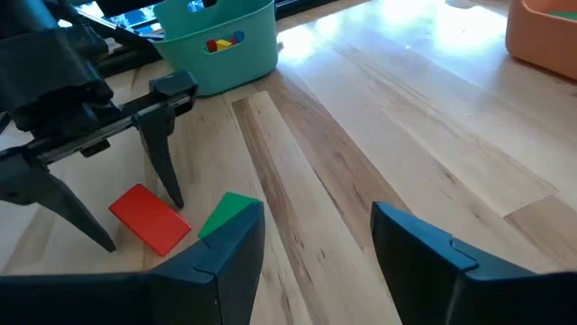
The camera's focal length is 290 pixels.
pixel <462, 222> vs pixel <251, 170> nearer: pixel <462, 222>
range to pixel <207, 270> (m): 0.060
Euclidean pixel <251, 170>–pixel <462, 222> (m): 0.165
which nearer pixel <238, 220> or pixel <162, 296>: pixel <162, 296>
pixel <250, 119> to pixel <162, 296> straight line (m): 0.282
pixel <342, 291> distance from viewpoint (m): 0.171
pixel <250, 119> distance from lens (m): 0.313
